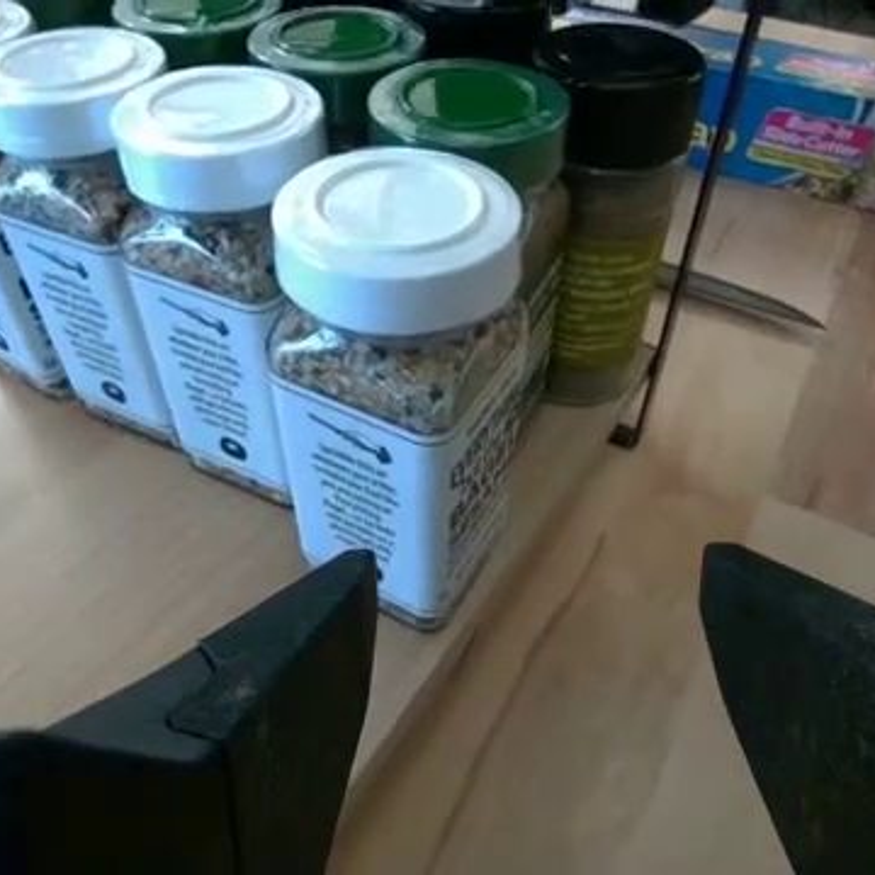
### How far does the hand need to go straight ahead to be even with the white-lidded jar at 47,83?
8.9 centimetres

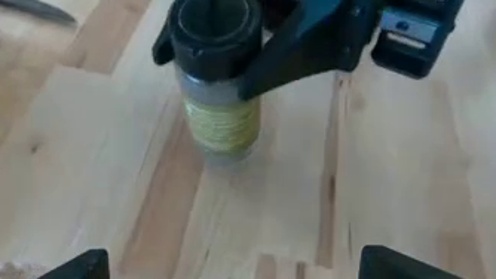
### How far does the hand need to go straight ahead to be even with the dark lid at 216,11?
12.8 centimetres

